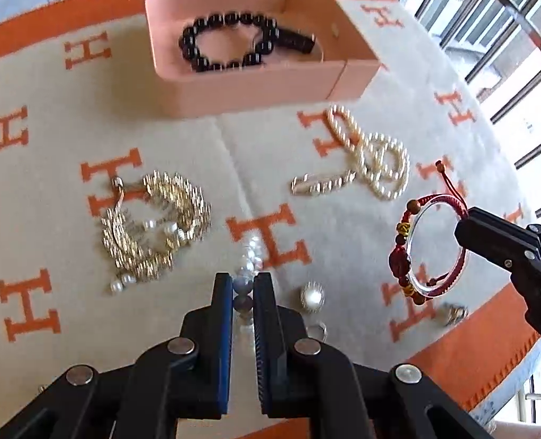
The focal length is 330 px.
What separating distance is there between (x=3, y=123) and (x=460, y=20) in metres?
0.88

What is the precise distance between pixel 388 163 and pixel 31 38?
0.38 metres

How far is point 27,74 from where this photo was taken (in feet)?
0.72

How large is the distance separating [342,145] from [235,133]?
3.42 inches

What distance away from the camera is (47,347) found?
0.16 meters

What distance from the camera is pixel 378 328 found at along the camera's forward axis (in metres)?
0.21

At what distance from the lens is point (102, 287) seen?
0.19 metres

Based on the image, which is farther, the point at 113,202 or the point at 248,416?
the point at 113,202

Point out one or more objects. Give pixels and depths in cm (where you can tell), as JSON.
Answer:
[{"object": "pearl earring", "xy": [312, 296], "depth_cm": 20.7}, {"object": "gold chain", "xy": [323, 181]}, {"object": "long pearl necklace", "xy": [370, 154]}, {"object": "white pearl bracelet", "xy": [244, 296]}, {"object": "black bead bracelet", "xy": [230, 40]}, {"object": "pink open box", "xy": [254, 83], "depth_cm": 21.8}]

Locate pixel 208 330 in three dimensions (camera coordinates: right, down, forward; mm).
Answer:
(-16, 30, 84)

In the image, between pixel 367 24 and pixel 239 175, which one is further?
pixel 367 24

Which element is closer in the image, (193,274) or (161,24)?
(193,274)

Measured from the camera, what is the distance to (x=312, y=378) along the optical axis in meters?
0.07

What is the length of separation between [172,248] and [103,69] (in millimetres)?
174

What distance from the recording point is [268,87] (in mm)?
229

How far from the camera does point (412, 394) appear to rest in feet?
0.19

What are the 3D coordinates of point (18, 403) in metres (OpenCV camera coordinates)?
(-0.166, 0.131, 0.145)

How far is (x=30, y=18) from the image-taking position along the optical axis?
0.789ft
